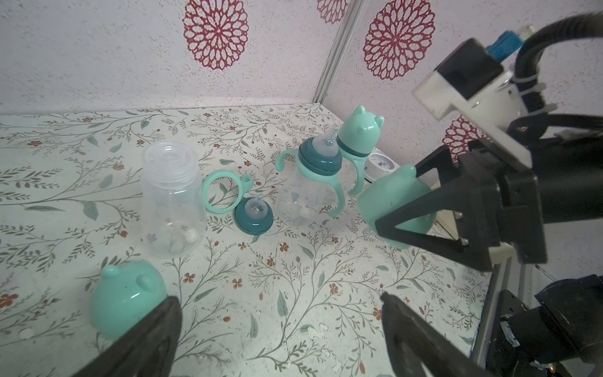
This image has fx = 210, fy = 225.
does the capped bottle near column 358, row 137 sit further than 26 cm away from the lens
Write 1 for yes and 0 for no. 1
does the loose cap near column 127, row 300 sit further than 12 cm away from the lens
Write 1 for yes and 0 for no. 1
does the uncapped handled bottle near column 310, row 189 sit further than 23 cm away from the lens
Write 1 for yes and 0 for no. 1
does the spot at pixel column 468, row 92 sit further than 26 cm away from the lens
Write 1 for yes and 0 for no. 0
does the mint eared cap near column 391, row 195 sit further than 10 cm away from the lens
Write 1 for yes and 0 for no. 1
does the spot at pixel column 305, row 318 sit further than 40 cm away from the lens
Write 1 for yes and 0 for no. 0
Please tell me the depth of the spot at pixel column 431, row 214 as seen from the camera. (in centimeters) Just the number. 18.0
